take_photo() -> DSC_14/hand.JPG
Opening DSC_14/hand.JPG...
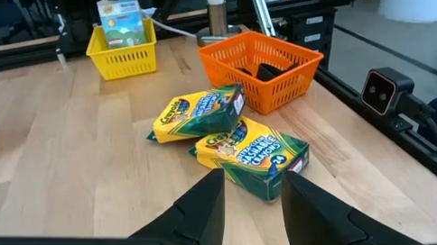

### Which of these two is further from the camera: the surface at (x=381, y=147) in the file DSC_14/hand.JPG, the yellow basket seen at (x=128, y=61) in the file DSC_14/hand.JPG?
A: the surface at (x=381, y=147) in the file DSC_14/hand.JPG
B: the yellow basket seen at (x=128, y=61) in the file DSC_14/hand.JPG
B

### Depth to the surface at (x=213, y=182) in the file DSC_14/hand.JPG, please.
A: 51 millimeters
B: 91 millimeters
B

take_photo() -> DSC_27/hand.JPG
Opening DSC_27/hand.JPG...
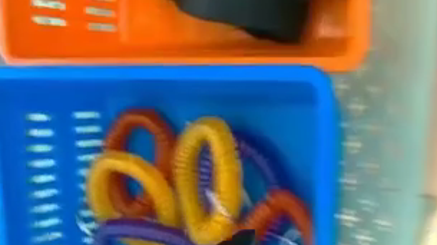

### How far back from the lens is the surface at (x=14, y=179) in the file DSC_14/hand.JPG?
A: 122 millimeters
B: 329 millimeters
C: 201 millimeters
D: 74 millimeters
B

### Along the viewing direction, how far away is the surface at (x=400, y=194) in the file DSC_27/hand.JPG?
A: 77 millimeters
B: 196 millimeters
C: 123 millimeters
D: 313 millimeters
D

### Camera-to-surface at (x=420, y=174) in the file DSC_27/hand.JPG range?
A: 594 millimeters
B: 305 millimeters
B

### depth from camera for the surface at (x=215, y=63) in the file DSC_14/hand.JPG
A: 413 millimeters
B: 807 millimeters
A

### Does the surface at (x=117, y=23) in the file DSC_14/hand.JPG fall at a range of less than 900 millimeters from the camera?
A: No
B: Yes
B

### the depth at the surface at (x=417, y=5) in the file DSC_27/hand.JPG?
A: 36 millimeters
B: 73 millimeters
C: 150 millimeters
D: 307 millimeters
D

